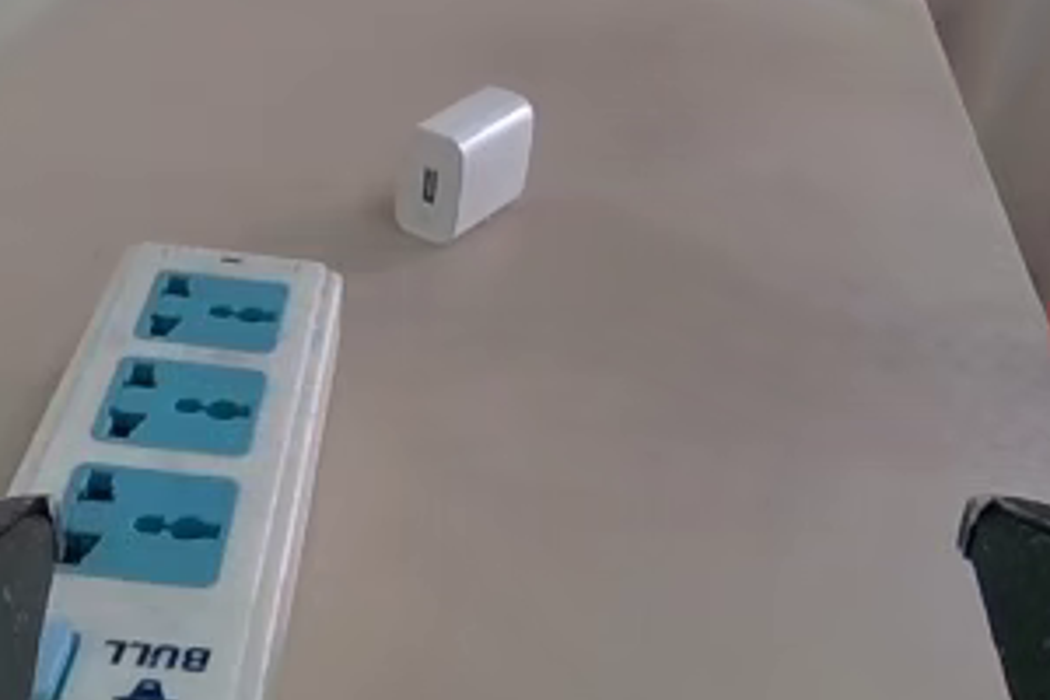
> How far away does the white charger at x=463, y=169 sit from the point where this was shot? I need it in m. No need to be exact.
0.41 meters.
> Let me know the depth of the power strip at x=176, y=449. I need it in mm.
271 millimeters.
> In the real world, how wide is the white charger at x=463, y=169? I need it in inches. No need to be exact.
2 inches.
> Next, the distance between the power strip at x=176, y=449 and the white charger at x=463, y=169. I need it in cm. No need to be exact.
17 centimeters.
